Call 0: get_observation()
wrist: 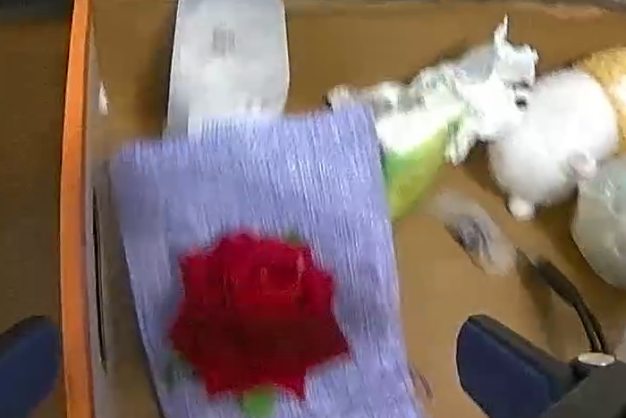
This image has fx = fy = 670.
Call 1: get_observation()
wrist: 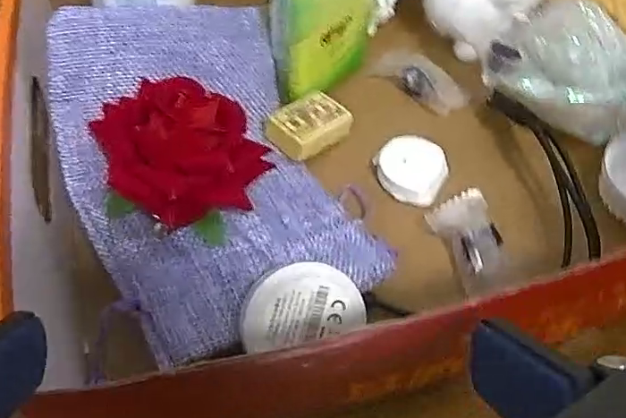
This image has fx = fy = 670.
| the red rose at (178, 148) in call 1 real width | 2.0 inches |
